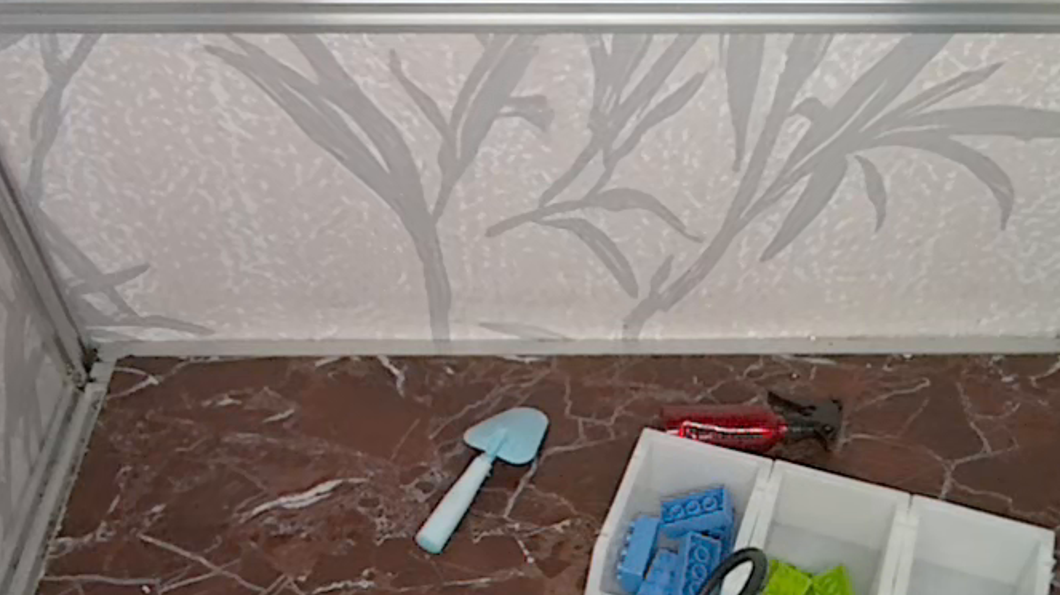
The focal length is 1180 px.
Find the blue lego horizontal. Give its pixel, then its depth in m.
(712, 509), 1.043 m
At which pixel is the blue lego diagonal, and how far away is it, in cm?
(635, 547), 104.2 cm
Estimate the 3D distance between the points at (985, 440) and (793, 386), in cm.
19.5
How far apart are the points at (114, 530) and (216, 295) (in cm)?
27.5
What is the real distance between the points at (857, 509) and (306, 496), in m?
0.512
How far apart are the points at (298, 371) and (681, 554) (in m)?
0.462
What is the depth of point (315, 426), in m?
1.172
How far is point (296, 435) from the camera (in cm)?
116.4
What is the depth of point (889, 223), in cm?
116.1
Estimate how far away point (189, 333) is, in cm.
126.0
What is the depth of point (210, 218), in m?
1.148
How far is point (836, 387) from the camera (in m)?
1.205
